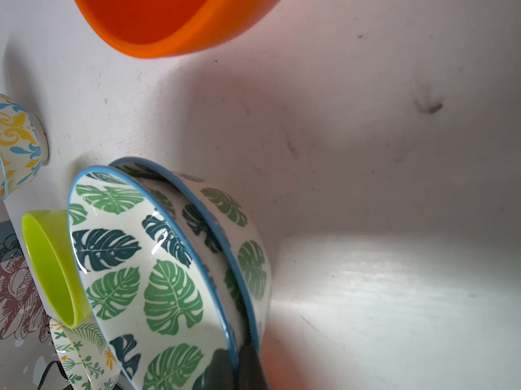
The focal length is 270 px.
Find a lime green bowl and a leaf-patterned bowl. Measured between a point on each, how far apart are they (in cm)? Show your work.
Lime green bowl: at (43, 224), depth ~ 22.4 cm
Leaf-patterned bowl: at (157, 312), depth ~ 16.3 cm
Gap in the image plane ~ 12.2 cm
Depth gap = 22.4 - 16.3 = 6.1 cm
Total distance = sqrt(gap in the image plane**2 + depth gap**2) = sqrt(12.2**2 + 6.1**2) = 13.6 cm
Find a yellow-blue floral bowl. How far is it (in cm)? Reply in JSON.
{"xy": [6, 130], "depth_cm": 26.9}
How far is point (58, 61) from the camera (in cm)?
24.5
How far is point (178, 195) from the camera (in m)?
0.095
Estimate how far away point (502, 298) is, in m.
0.092
